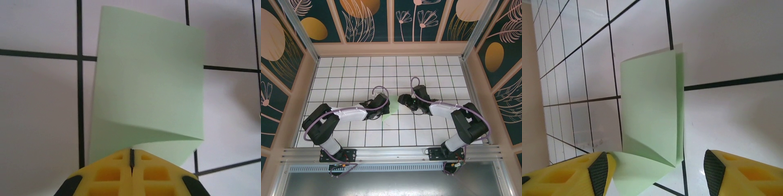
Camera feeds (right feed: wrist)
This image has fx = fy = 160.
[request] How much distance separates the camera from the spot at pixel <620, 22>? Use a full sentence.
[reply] The estimated depth of the spot at pixel <620, 22> from the camera is 7.8 inches.
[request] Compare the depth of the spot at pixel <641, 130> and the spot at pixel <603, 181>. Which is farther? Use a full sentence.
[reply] Of the spot at pixel <641, 130> and the spot at pixel <603, 181>, the more remote from the camera is the spot at pixel <641, 130>.
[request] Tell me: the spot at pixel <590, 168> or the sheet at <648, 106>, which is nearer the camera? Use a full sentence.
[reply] Checking the spot at pixel <590, 168> against the sheet at <648, 106>, the one with less depth is the spot at pixel <590, 168>.
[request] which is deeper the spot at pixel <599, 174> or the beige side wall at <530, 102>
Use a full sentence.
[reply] Checking the spot at pixel <599, 174> against the beige side wall at <530, 102>, the farther from the camera turns out to be the beige side wall at <530, 102>.
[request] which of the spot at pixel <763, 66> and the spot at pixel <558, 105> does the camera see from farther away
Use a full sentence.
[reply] In this photo, of the spot at pixel <763, 66> and the spot at pixel <558, 105>, the more distant one is the spot at pixel <558, 105>.
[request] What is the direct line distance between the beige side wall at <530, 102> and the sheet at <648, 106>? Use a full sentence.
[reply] The beige side wall at <530, 102> and the sheet at <648, 106> sit about 24.1 inches from each other.
